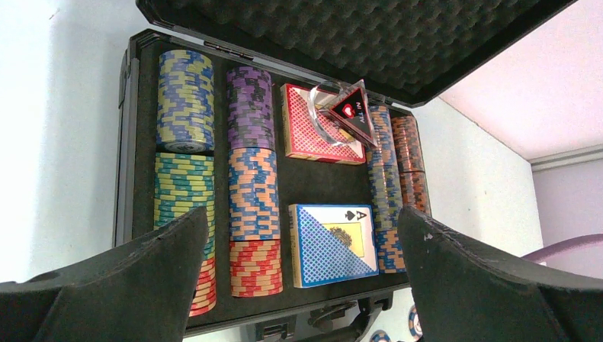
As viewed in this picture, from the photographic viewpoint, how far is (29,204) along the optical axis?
8.26 inches

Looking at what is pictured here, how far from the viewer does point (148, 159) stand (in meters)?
0.211

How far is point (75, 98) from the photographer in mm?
238

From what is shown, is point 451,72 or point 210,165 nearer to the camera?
point 210,165

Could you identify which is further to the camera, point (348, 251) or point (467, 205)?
point (467, 205)

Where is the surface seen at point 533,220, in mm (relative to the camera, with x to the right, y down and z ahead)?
(536, 114, 744)

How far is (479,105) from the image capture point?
1.986 ft

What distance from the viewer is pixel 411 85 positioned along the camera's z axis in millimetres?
396

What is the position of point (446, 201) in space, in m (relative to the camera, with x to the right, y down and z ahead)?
(0.233, 0.049, 0.523)

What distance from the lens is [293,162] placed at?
28.2 cm

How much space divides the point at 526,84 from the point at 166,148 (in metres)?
0.574

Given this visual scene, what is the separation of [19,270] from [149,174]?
0.096 m

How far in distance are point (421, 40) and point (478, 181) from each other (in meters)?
0.379

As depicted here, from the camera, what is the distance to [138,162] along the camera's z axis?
20.7 cm

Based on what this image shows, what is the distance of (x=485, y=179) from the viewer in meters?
0.635

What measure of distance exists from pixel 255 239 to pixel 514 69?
499 mm

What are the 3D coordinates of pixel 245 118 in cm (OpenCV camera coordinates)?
(-4.2, -3.9, 24.9)

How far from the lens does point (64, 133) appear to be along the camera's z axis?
0.230m

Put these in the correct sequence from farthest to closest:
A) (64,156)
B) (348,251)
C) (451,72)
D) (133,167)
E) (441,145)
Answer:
(441,145) → (451,72) → (348,251) → (64,156) → (133,167)

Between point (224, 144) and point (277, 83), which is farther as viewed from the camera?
point (277, 83)

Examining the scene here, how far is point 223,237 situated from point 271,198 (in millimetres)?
43

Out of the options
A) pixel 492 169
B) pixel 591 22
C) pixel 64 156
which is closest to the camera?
pixel 64 156

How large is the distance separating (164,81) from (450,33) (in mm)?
282
